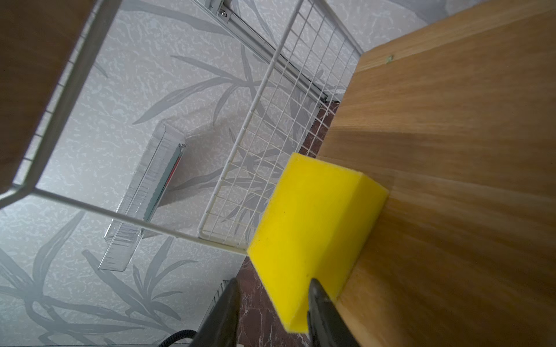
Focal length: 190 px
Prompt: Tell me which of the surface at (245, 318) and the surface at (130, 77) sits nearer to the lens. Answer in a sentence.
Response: Out of the surface at (245, 318) and the surface at (130, 77), closest to the camera is the surface at (130, 77).

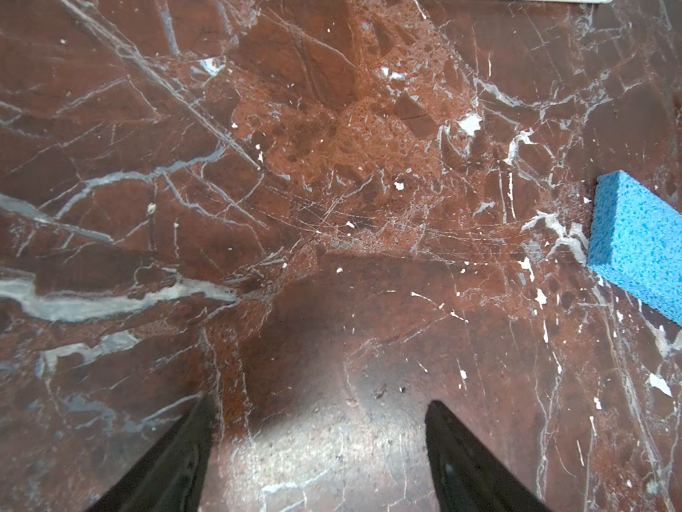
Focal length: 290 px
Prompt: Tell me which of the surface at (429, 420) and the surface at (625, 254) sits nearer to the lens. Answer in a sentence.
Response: Out of the surface at (429, 420) and the surface at (625, 254), closest to the camera is the surface at (429, 420).

